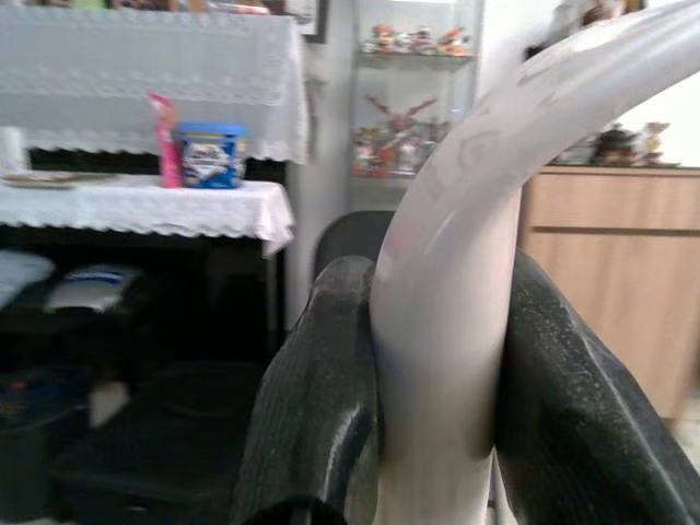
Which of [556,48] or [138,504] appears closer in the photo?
[556,48]

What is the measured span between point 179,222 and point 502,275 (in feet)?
3.743

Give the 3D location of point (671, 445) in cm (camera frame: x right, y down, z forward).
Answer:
(4.2, 2.5, 5.8)

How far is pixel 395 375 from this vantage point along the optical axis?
0.214 ft

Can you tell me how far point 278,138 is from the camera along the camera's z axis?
1.264 meters

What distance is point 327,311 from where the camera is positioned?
68 mm

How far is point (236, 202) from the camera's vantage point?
1.095 meters

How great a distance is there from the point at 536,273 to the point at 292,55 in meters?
1.302

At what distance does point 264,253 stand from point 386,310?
107.0cm

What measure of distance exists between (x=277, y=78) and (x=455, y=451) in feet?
4.269

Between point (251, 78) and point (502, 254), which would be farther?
point (251, 78)

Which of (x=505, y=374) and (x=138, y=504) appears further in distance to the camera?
(x=138, y=504)

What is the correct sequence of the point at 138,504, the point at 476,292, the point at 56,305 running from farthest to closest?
the point at 56,305, the point at 138,504, the point at 476,292

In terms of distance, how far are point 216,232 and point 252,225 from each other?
94 millimetres

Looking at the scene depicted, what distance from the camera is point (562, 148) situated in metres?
0.063

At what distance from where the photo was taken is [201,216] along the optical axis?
3.601 feet

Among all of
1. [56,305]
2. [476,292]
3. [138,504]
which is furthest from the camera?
[56,305]

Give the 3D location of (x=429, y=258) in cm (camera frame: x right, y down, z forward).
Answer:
(1.0, 0.0, 5.9)

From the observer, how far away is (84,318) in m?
1.039

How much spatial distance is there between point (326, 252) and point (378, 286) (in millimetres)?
952

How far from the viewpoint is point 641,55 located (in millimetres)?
64

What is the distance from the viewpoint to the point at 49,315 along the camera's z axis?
1.031m

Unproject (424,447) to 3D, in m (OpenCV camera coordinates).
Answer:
(0.011, 0.031, 0.070)
